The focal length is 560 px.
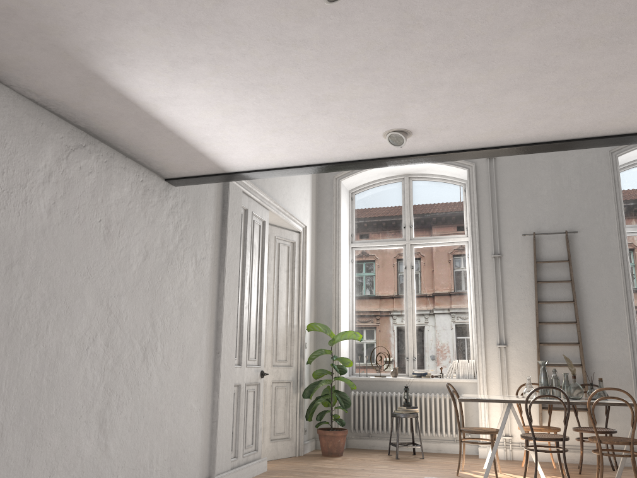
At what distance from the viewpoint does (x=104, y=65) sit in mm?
2692

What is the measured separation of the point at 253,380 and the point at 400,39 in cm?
417

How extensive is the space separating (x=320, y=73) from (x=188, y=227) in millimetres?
2283

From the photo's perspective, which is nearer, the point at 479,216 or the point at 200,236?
the point at 200,236

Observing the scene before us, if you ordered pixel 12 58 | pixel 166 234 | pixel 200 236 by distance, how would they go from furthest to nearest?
pixel 200 236 → pixel 166 234 → pixel 12 58

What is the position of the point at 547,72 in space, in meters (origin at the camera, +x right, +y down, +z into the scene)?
(1.10, -0.80, 2.71)

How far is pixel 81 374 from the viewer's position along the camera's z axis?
331 cm

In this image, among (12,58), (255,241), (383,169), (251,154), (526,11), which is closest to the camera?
(526,11)

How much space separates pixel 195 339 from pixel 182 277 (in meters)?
0.55

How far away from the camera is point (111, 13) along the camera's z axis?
2.29m

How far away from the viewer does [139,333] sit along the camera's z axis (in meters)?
3.88

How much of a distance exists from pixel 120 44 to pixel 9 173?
0.97m

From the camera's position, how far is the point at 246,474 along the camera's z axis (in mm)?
5341

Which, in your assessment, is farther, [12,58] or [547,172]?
[547,172]

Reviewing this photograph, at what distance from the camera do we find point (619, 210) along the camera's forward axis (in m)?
7.01

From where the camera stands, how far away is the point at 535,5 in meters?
2.21

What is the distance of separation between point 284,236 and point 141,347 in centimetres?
347

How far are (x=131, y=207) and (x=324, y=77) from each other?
1.82 meters

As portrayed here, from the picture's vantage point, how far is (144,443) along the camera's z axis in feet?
12.7

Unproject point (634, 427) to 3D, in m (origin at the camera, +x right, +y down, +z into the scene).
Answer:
(2.80, 1.66, 4.94)

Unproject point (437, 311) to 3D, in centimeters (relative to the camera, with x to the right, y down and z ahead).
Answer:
(168, 103, 789)

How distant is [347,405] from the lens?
22.7 feet

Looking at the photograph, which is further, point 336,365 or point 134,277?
point 336,365
